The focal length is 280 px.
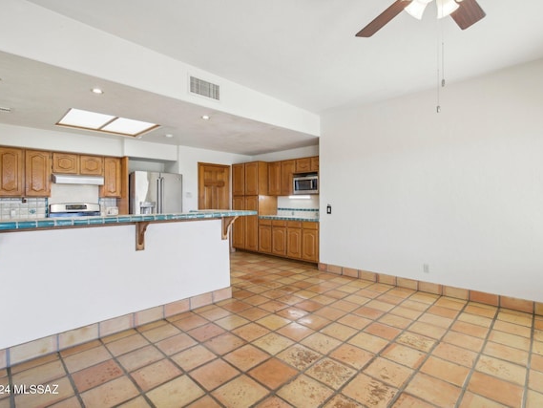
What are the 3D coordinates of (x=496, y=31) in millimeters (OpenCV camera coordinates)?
(1914, -1466, 2320)

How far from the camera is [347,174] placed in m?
4.40

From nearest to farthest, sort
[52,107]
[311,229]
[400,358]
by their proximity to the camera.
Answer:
1. [400,358]
2. [52,107]
3. [311,229]

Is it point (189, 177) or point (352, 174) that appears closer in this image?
point (352, 174)

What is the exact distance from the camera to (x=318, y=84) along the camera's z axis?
345cm

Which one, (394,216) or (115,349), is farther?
(394,216)

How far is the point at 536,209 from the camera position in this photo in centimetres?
284

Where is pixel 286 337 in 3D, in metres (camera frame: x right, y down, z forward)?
(0.14, 1.17, 2.46)

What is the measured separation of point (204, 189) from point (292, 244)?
7.69 ft

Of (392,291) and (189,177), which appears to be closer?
(392,291)

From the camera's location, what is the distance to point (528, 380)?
1821 millimetres

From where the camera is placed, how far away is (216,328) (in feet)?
8.75

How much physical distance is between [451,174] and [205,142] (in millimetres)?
4118

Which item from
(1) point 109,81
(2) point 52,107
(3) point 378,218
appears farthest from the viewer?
(3) point 378,218

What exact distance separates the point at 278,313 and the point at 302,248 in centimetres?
228

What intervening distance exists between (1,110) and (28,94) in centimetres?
99

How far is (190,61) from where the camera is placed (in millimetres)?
2920

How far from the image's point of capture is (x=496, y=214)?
308cm

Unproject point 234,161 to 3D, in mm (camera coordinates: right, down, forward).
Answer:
(-884, -1008, 6772)

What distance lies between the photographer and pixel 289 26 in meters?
2.32

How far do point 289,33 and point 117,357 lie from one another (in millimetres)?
2977

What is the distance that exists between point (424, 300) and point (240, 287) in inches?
92.9

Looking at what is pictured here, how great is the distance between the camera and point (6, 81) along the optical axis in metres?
2.60
